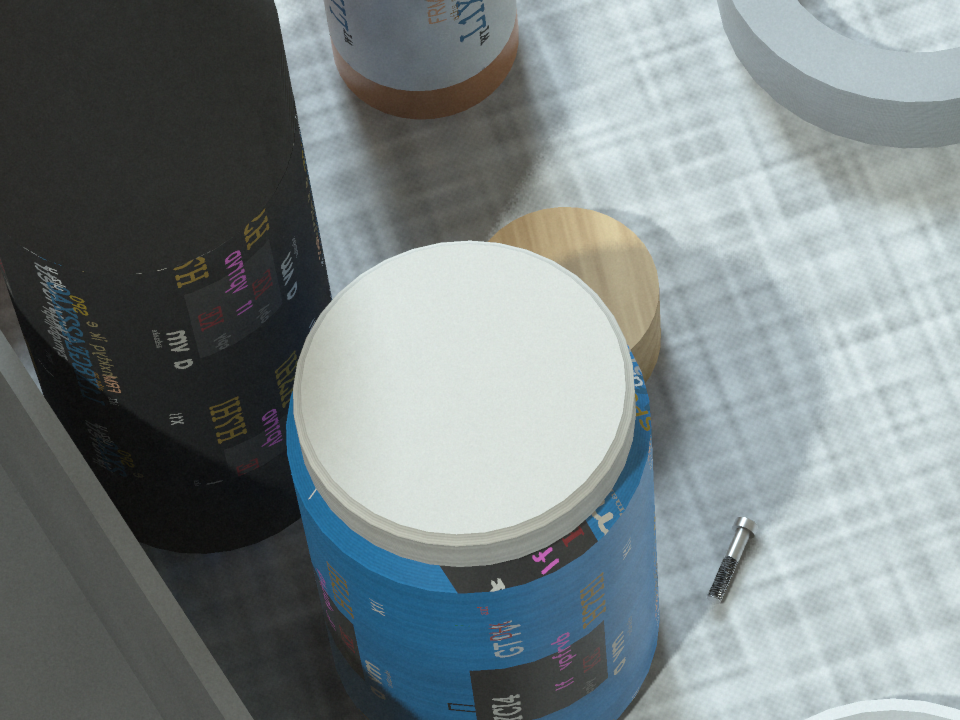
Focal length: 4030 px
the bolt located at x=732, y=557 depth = 1022 millimetres
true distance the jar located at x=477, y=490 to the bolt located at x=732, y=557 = 147 millimetres
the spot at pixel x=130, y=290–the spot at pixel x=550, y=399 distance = 98 millimetres
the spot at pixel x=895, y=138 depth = 1075 millimetres
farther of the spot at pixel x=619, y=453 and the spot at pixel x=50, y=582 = the spot at pixel x=50, y=582
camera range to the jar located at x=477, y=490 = 891 millimetres
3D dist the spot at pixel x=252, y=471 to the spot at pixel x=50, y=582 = 67 millimetres
